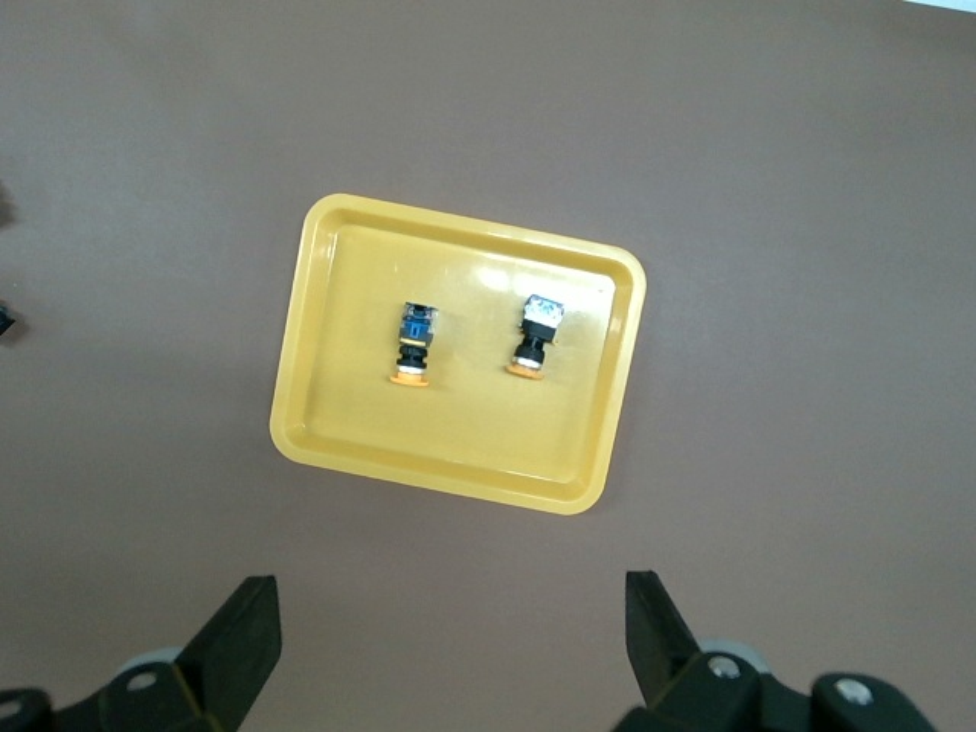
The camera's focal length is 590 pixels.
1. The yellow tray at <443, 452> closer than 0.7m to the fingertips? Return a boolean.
true
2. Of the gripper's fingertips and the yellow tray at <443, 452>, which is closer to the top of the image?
the yellow tray at <443, 452>
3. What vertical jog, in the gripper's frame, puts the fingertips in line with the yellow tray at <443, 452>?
0.076m down
